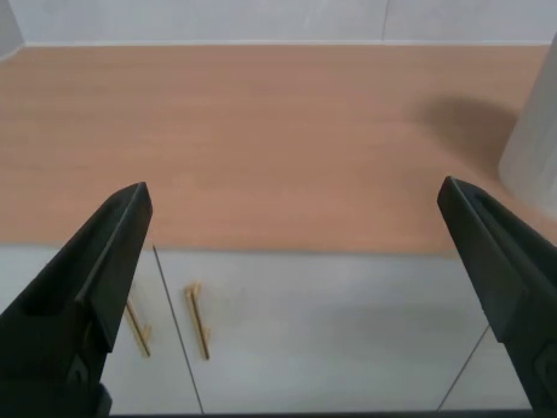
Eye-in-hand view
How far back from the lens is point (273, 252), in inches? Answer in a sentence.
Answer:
Point (273, 252) has a depth from the camera of 14.8 in.
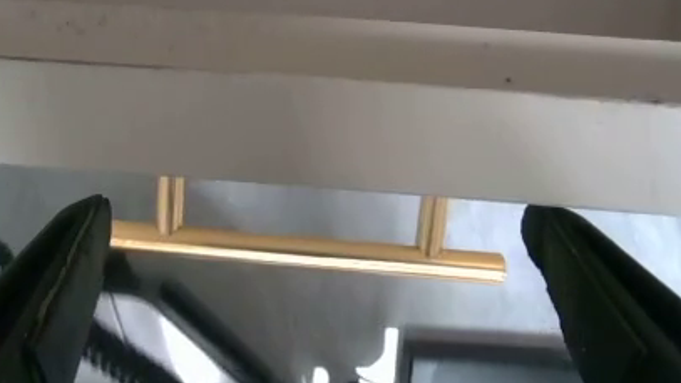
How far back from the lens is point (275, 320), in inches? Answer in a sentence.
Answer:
Point (275, 320) has a depth from the camera of 26.6 in.
